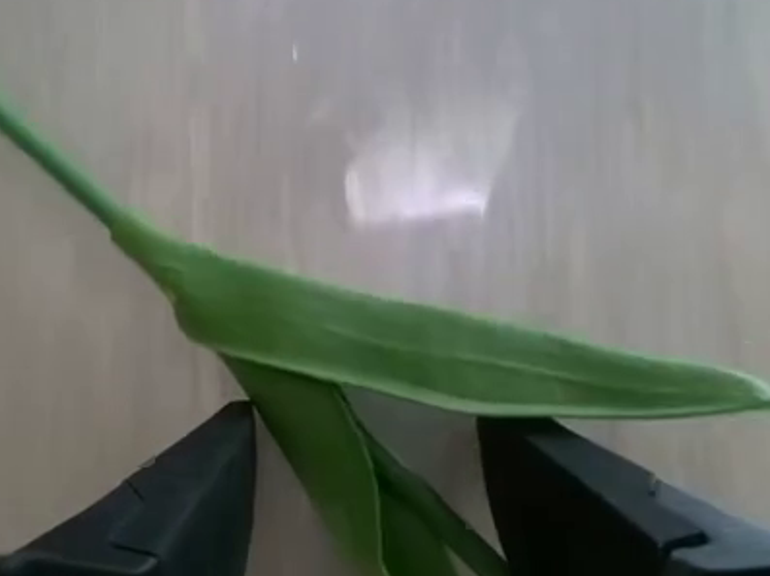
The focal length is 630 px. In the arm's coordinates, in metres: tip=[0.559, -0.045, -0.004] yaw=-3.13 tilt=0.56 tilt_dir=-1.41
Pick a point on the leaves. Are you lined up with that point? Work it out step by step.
Leaves: at (357, 495)
Going straight down, the gripper lands at: (382, 427)
Offset right in the picture ≈ -0.004 m
Offset up in the picture ≈ -0.011 m
Picture right, in the arm's axes = (cos(yaw), sin(yaw)) = (cos(-3.13), sin(-3.13)) = (-1.000, -0.012)
Picture up, in the arm's axes = (-sin(yaw), cos(yaw)) = (0.012, -1.000)
Move = offset right × picture right + offset up × picture up = -0.004 × (-1.000, -0.012) + (-0.011) × (0.012, -1.000) = (0.004, 0.011) m
Goal = tip + move = (0.559, -0.045) + (0.004, 0.011) = (0.563, -0.034) m
Distance to move = √(0.004² + 0.011²) = 0.012 m
Lined up (within 0.02 m)? 0.012 < 0.02, so yes
